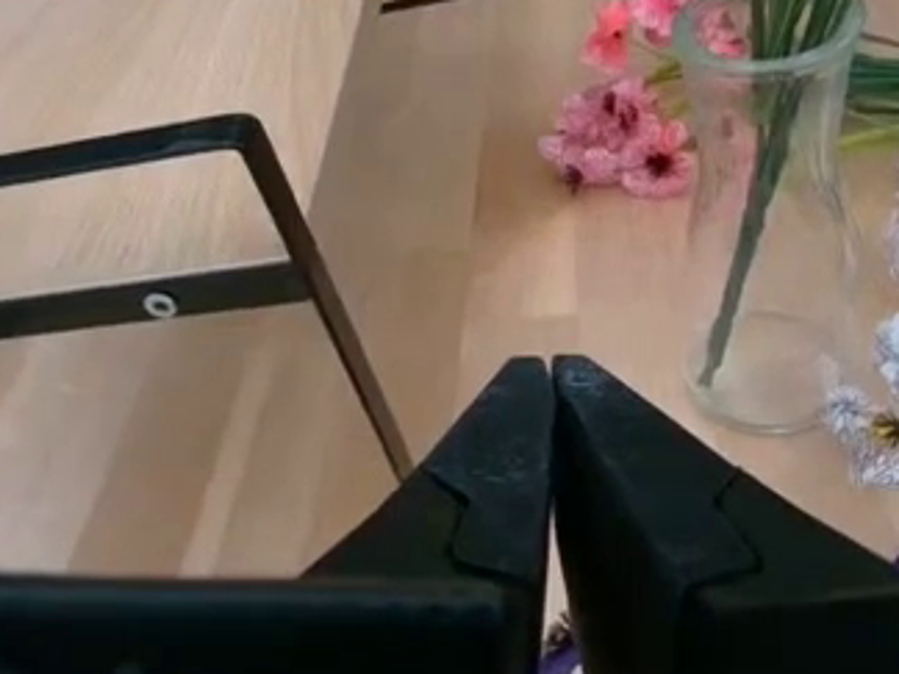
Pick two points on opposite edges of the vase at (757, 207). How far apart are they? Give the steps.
Physical size ≈ 4.3 cm
Endpoints: (692, 209), (844, 206)
Apparent size = √((844 - 692)² + (209 - 206)²) = 152 px
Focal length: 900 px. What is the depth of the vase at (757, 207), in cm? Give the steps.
Depth = focal length · physical size / apparent size = 900 · 4.3 / 152 = 25.5 cm
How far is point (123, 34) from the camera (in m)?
0.31
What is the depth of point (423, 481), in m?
0.07
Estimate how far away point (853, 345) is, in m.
0.32
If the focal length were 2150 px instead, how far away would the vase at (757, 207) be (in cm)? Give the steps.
Depth = focal length · physical size / apparent size = 2150 · 4.3 / 152 = 60.8 cm
